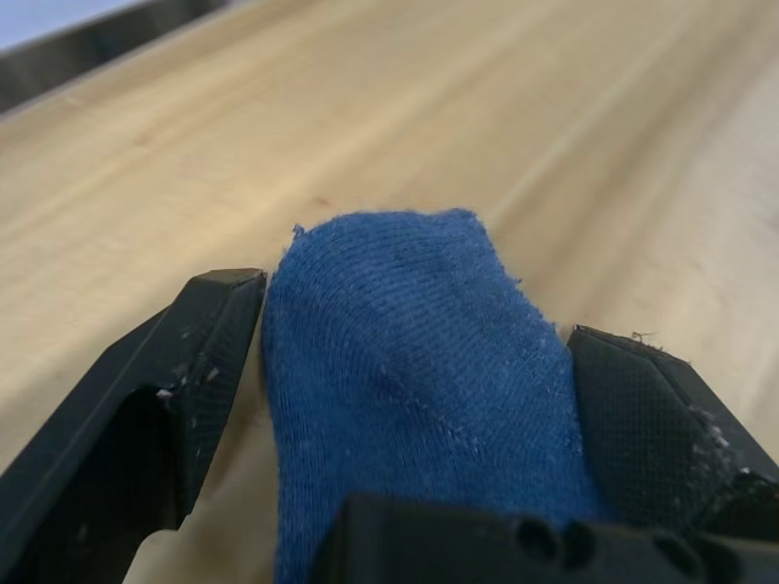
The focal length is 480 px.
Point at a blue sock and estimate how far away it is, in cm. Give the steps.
Location: (420, 382)
Edges: (271, 411), (562, 346)
Size in the image = √((562 - 271)² + (411 - 346)²) = 298 px
Physical size ≈ 6.2 cm
Depth = focal length · physical size / size in the image = 480 · 6.2 / 298 = 10.0 cm
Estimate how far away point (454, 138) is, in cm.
15.5
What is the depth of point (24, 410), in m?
0.10
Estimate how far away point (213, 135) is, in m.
0.14
